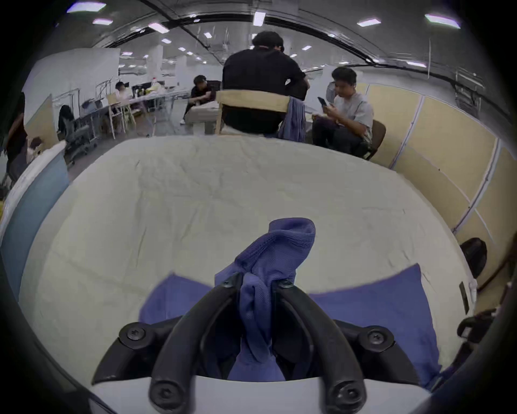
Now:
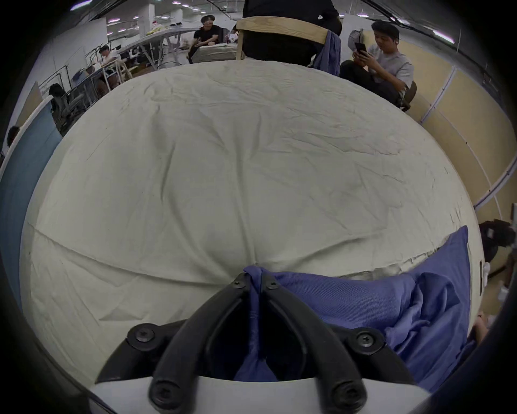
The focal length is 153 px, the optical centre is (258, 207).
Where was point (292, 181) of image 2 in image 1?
[204, 252]
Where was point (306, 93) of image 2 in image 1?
[248, 175]
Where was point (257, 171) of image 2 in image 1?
[187, 245]
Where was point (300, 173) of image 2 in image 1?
[211, 247]
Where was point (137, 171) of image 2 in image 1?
[129, 236]
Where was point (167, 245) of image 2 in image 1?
[141, 276]
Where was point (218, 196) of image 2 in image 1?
[166, 257]
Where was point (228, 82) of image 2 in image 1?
[193, 168]
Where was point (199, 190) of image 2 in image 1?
[158, 253]
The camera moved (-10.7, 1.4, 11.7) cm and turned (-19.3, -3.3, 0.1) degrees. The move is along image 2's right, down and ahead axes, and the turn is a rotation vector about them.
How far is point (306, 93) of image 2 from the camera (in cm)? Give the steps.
Match in image 1: (248, 175)
Lens distortion: too large to triangulate
Depth by eye ≈ 25.5 cm
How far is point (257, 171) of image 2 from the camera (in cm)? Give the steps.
Match in image 1: (187, 245)
Lens distortion: too large to triangulate
Depth by eye ≈ 13.8 cm
